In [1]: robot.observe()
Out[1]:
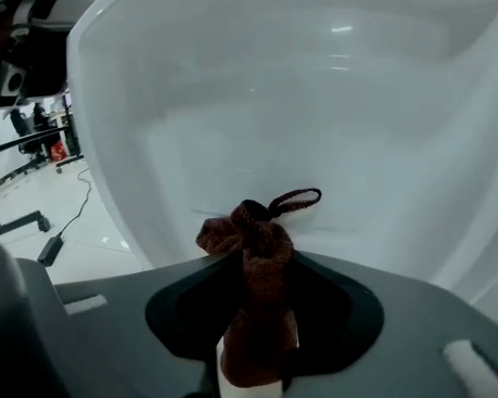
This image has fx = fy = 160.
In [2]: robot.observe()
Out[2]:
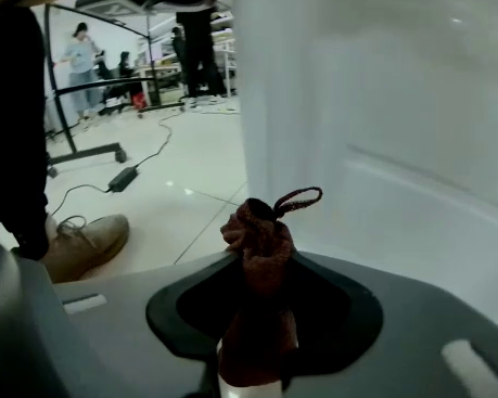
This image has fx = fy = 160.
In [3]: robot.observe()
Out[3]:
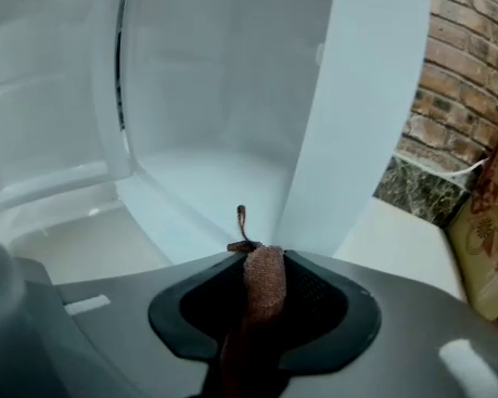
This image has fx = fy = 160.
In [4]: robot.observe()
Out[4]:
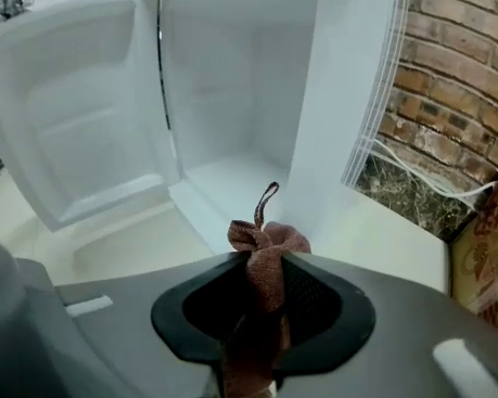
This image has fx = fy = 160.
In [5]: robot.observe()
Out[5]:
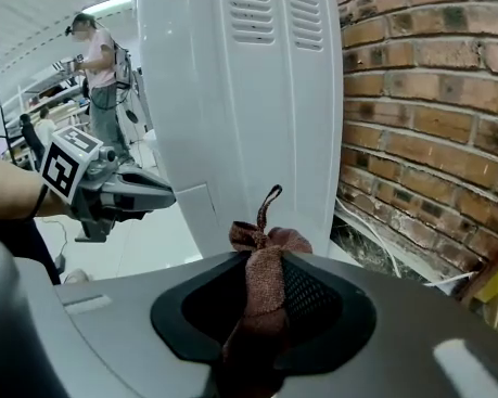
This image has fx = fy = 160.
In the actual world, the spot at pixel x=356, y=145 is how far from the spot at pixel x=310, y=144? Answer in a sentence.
The distance from the spot at pixel x=356, y=145 to the spot at pixel x=310, y=144 is 23.3 centimetres.
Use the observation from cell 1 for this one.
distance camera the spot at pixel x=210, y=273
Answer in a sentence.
The spot at pixel x=210, y=273 lies at roughly 8.0 centimetres from the camera.
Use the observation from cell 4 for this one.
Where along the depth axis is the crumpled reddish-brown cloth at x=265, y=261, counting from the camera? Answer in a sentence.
As far as I can tell, the crumpled reddish-brown cloth at x=265, y=261 is 10.2 centimetres from the camera.
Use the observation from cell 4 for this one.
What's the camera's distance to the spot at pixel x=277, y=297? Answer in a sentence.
As far as I can tell, the spot at pixel x=277, y=297 is 9.8 centimetres from the camera.
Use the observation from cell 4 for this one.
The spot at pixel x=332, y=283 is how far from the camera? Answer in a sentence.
The range from the camera to the spot at pixel x=332, y=283 is 6.6 centimetres.
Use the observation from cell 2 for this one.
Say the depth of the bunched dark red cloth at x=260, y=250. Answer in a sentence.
The picture puts the bunched dark red cloth at x=260, y=250 at a depth of 10.2 centimetres.
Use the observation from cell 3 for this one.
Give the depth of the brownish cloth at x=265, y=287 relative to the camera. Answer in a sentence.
From the lens, the brownish cloth at x=265, y=287 is about 9.3 centimetres away.
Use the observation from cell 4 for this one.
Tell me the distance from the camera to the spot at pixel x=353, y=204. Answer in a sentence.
The spot at pixel x=353, y=204 has a depth from the camera of 38.3 centimetres.
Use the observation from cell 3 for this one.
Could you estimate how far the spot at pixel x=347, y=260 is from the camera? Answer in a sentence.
The spot at pixel x=347, y=260 has a depth from the camera of 22.9 centimetres.
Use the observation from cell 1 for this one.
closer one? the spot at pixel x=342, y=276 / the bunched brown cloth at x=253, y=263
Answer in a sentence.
Of the spot at pixel x=342, y=276 and the bunched brown cloth at x=253, y=263, nearest the camera position is the spot at pixel x=342, y=276.
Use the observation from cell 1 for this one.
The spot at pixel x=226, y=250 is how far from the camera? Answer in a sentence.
The distance between the camera and the spot at pixel x=226, y=250 comes out to 11.0 centimetres.
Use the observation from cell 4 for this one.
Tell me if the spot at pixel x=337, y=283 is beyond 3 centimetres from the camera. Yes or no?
yes
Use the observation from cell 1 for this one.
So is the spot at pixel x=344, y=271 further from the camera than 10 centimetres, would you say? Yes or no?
no
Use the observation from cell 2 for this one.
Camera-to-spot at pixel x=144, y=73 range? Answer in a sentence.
As far as I can tell, the spot at pixel x=144, y=73 is 218.5 centimetres from the camera.
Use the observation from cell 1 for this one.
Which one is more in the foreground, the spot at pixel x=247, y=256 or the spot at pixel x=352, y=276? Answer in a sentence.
Of the spot at pixel x=247, y=256 and the spot at pixel x=352, y=276, the one in front from the camera's view is the spot at pixel x=352, y=276.
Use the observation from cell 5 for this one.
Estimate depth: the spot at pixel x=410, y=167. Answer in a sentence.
The depth at the spot at pixel x=410, y=167 is 24.1 centimetres.
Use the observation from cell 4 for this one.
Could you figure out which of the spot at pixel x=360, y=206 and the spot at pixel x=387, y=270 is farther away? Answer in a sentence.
When the spot at pixel x=360, y=206 and the spot at pixel x=387, y=270 are compared by camera distance, the farther is the spot at pixel x=360, y=206.
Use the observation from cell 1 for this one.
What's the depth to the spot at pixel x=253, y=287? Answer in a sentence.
The camera sees the spot at pixel x=253, y=287 at a depth of 9.8 centimetres.
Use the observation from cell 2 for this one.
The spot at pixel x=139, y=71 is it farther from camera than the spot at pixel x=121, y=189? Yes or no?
yes
